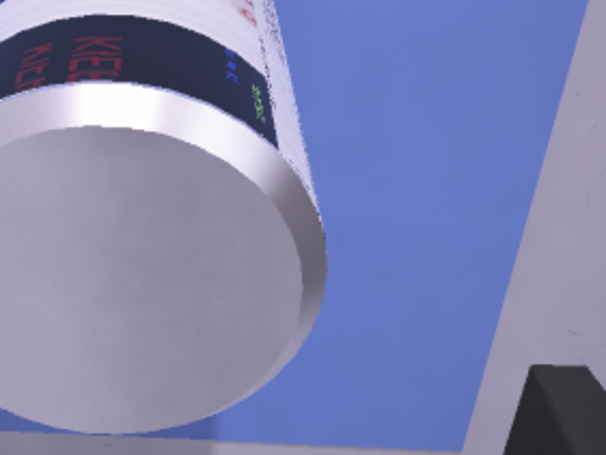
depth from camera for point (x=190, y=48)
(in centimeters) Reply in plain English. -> Depth: 15.4 centimetres.
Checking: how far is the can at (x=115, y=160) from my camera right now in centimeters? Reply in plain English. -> Roughly 14.1 centimetres.
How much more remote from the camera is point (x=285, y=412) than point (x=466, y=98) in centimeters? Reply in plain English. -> Estimated 5.9 centimetres.
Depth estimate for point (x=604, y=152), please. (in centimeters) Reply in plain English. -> Estimated at 29.9 centimetres.
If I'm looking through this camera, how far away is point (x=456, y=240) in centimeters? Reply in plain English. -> It's about 30.9 centimetres away.
